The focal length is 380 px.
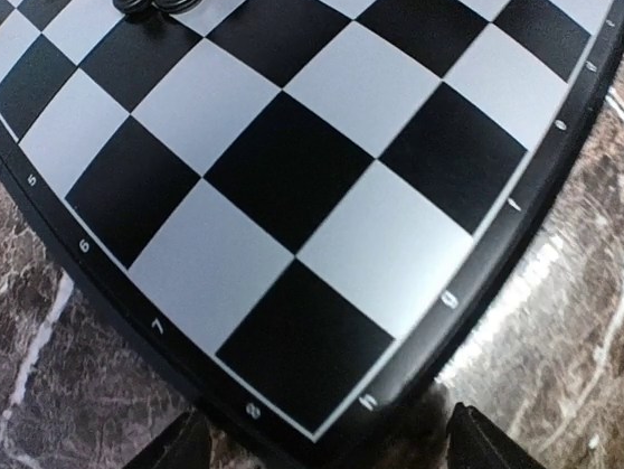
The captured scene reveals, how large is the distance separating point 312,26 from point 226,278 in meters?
0.07

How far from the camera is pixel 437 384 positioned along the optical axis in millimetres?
102

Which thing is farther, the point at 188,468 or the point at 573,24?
the point at 573,24

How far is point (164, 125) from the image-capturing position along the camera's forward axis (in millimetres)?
98

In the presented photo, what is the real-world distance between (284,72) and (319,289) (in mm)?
59

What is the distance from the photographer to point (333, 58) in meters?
0.10

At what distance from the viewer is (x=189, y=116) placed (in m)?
0.10

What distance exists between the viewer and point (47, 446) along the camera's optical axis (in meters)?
0.10

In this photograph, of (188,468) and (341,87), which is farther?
(341,87)

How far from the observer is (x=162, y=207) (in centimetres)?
9.5

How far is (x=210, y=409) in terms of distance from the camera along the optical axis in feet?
0.29

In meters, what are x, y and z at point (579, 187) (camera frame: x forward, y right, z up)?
(0.109, 0.092, 0.016)

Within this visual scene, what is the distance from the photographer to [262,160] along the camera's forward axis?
95mm

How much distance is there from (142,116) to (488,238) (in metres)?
0.10

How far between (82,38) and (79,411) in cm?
12.6

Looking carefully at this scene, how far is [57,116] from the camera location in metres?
0.10

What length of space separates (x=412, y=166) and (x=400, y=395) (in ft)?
0.19

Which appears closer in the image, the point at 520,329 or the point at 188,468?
the point at 188,468

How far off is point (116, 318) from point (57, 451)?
6.8 centimetres

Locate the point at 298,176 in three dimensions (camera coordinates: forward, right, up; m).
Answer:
(0.094, -0.003, 0.014)

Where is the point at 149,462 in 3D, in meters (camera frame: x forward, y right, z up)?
(0.067, -0.035, -0.048)
